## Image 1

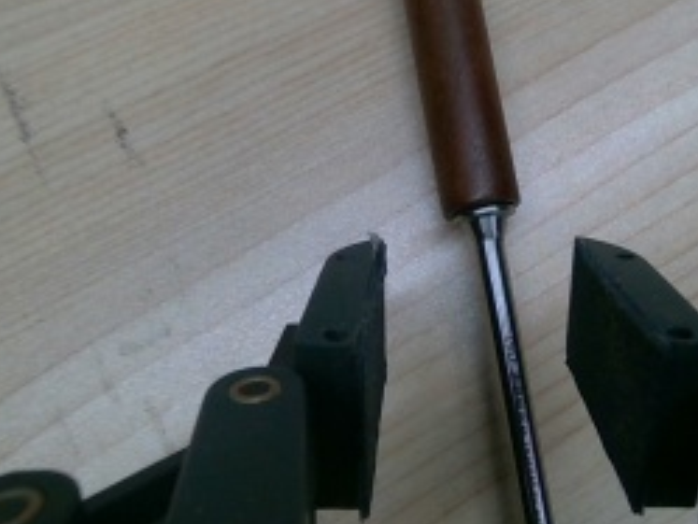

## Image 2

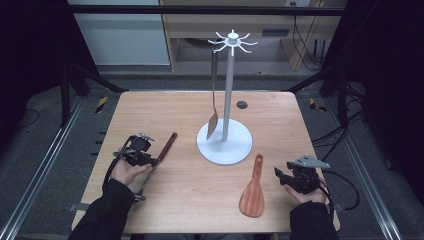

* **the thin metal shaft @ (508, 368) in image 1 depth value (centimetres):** 12.4
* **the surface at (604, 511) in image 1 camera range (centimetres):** 12.9
